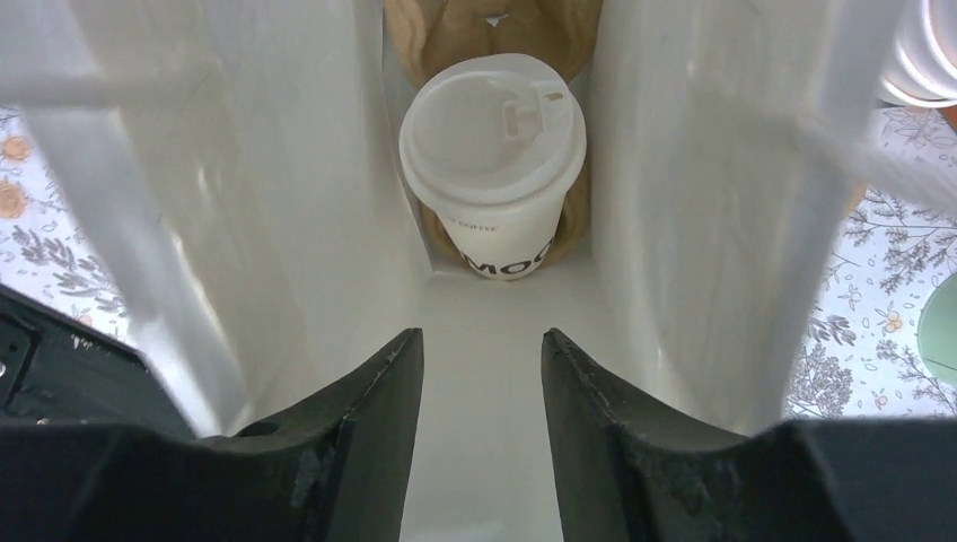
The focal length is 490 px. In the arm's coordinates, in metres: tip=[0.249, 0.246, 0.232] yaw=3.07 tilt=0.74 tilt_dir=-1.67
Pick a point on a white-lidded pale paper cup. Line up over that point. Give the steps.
White-lidded pale paper cup: pixel (493, 123)
Going straight down, the gripper lands at: (477, 259)
Offset right in the picture: about 0.007 m
Offset up in the picture: about 0.078 m
Picture right, in the arm's axes = (cos(yaw), sin(yaw)) = (cos(3.07), sin(3.07)) = (-0.997, 0.072)
Picture up, in the arm's axes = (-sin(yaw), cos(yaw)) = (-0.072, -0.997)
Move = offset right * picture right + offset up * picture up = 0.007 * (-0.997, 0.072) + 0.078 * (-0.072, -0.997) = (-0.013, -0.077) m
Target = tip + move = (0.249, 0.246) + (-0.013, -0.077) = (0.236, 0.169) m
Length of the move = sqrt((-0.013)^2 + (-0.077)^2) = 0.078 m
Lined up to begin with (within 0.02 m)? 0.078 >= 0.02, so no
